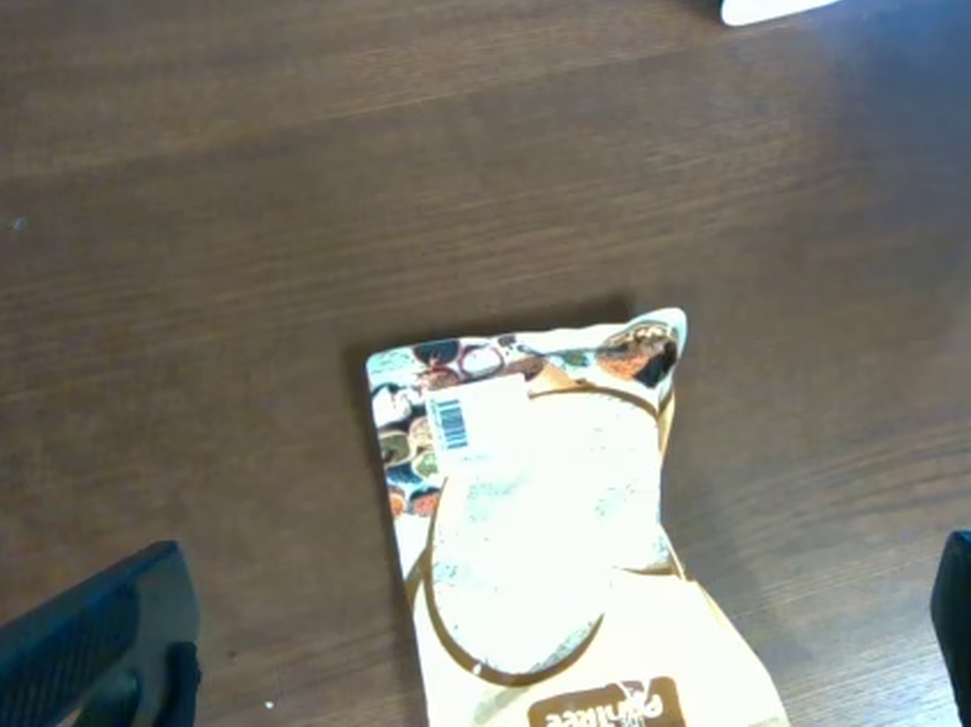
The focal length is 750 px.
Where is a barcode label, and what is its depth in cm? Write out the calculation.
Position in the image: (479, 408)
Edge pixels: (434, 435), (522, 420)
Span in the image = sqrt((522 - 434)**2 + (435 - 420)**2) = 89 px
Physical span ~ 4.3 cm
Distance = focal length * physical span / span in the image = 750 * 4.3 / 89 = 36.2 cm
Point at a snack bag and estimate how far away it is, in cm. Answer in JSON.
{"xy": [576, 636], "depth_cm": 34.1}
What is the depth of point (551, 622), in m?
0.343
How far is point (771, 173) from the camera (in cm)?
40.9
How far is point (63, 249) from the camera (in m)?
0.362
